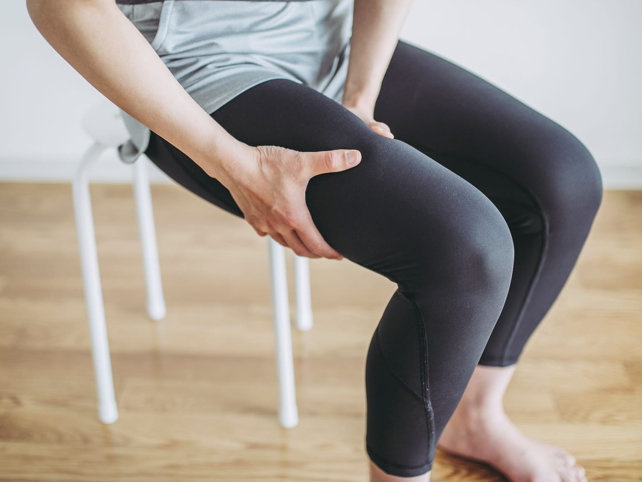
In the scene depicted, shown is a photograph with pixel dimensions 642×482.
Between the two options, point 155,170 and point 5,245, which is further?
point 155,170

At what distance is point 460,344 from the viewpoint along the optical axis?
23.9 inches

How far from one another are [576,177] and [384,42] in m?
0.27

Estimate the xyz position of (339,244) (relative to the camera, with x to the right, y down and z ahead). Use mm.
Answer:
(18, 3, 613)

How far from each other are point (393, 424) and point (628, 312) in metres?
0.75

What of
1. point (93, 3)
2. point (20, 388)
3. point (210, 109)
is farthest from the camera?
point (20, 388)

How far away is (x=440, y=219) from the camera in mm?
567

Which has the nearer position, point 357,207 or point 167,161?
point 357,207

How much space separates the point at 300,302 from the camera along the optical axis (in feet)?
3.76

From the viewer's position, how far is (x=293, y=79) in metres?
0.71

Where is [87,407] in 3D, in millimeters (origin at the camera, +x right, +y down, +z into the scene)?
(-370, 264, 992)

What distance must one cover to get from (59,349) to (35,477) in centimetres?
29

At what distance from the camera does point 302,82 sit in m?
0.76

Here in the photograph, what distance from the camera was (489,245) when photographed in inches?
22.9

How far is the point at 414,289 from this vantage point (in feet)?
1.94

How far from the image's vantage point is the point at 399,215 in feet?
1.86

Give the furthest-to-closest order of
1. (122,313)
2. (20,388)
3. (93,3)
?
1. (122,313)
2. (20,388)
3. (93,3)

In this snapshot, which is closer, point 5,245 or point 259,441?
point 259,441

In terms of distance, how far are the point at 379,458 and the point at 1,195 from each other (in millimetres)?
1364

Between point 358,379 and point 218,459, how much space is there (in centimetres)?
27

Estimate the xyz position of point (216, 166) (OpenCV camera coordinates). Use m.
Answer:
(-0.10, -0.07, 0.62)

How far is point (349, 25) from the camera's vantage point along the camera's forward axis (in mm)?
862

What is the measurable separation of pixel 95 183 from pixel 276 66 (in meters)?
1.13
